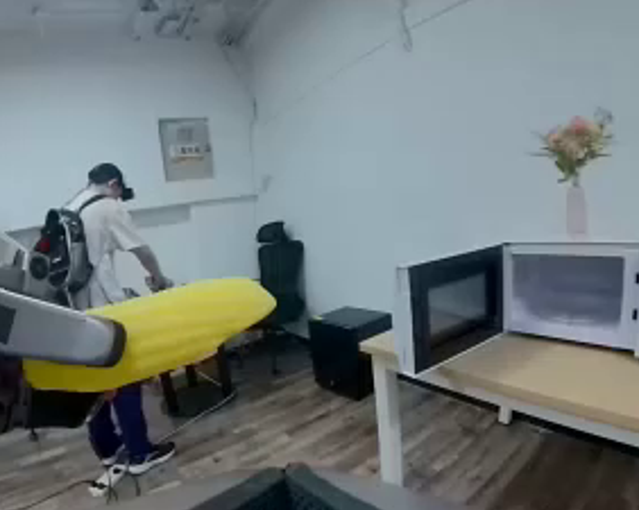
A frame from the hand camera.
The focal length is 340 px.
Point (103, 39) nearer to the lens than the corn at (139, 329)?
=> No
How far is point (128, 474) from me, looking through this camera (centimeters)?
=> ~132.1 centimeters
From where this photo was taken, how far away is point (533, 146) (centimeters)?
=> ~137.3 centimeters
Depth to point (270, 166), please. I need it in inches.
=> ~113.5 inches
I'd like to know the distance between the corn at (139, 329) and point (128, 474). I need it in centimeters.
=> ~177.0 centimeters
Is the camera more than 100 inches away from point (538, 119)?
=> No
